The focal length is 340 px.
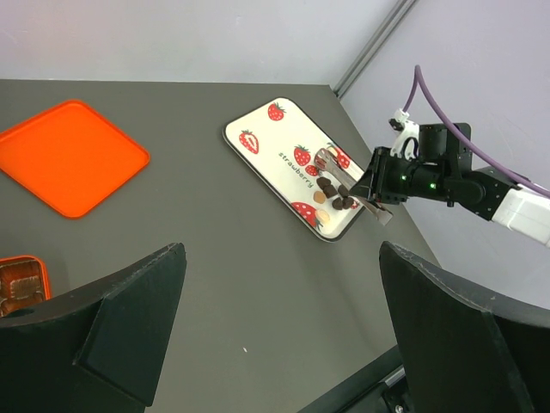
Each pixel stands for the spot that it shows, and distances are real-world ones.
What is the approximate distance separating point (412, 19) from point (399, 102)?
20.2 centimetres

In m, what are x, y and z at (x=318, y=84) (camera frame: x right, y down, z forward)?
(0.117, -0.365, 1.000)

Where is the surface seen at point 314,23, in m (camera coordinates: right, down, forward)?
(0.084, -0.431, 0.784)

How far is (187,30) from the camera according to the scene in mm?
658

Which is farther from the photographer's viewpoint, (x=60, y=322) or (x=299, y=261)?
(x=299, y=261)

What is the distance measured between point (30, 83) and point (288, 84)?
0.59m

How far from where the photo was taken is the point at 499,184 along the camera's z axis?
17.26 inches

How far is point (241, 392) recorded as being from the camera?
503mm

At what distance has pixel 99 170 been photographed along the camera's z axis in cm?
57.3

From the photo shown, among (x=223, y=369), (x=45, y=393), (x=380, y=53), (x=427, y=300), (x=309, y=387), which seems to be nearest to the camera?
(x=45, y=393)

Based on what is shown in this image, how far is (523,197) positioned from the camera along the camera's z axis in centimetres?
42.3

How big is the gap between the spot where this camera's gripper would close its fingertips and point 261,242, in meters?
0.50

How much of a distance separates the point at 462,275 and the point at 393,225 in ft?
0.74

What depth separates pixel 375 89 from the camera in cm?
96.6

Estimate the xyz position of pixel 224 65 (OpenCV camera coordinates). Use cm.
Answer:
(-12.8, -32.9, 78.0)

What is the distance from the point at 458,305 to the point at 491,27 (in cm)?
84.0

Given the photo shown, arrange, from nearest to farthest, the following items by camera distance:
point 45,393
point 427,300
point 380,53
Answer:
point 45,393, point 427,300, point 380,53

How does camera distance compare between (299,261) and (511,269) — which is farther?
(511,269)

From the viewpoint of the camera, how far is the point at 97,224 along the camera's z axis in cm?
53.2

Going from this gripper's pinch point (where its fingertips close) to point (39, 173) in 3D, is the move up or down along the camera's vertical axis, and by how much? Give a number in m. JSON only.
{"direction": "up", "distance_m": 0.073}

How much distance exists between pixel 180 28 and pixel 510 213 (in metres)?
0.64

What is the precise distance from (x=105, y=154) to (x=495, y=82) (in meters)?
0.80

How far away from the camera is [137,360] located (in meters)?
0.10

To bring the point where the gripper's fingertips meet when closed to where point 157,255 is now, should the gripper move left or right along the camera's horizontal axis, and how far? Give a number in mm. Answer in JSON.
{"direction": "left", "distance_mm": 46}

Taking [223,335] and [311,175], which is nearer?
[223,335]

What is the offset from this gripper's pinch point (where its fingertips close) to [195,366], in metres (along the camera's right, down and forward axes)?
(-0.125, 0.216, 0.344)

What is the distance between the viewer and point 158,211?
1.924ft
